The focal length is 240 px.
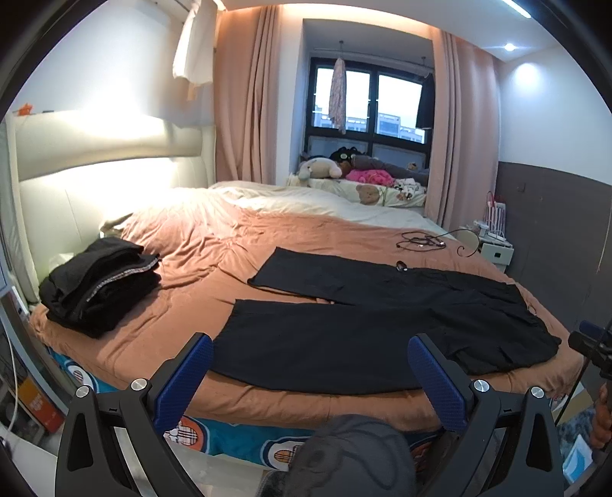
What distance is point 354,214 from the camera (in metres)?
1.37

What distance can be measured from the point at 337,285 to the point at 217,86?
1795mm

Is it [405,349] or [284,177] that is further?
[284,177]

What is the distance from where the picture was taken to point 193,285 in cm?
60.3

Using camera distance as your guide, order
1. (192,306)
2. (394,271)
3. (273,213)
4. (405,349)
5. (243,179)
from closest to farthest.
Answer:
(405,349)
(192,306)
(394,271)
(273,213)
(243,179)

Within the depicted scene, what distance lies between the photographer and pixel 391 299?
0.59m

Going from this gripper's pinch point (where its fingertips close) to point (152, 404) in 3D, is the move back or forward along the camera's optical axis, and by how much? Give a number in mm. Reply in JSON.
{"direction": "back", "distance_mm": 73}

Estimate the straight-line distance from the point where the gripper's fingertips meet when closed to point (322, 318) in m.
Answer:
0.37

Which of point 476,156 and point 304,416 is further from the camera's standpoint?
point 476,156

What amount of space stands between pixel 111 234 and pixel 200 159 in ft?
3.63

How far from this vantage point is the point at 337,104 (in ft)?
5.81

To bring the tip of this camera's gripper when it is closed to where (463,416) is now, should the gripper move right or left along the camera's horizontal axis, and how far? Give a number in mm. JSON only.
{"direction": "right", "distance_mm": 53}

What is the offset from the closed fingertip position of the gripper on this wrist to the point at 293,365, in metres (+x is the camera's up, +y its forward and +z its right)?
(-0.130, 0.233, -0.018)

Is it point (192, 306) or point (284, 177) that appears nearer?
point (192, 306)

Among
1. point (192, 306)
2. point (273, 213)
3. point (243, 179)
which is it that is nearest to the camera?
point (192, 306)

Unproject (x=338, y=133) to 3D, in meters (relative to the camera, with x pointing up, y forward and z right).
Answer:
(1.426, 2.276, 0.369)

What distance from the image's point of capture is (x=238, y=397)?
0.30 metres

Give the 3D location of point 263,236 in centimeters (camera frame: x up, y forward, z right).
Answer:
(12.1, 98.3, -17.2)

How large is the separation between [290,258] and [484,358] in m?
0.63

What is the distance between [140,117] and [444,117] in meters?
2.04

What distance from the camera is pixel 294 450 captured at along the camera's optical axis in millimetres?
356

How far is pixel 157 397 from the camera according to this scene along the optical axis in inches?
2.37

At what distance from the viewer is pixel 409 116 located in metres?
2.07

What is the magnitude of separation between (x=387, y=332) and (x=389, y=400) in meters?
0.16

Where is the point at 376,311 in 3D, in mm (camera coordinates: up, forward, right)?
(-105, 508, 163)

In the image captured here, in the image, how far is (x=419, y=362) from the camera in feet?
0.30

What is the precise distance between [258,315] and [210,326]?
107 millimetres
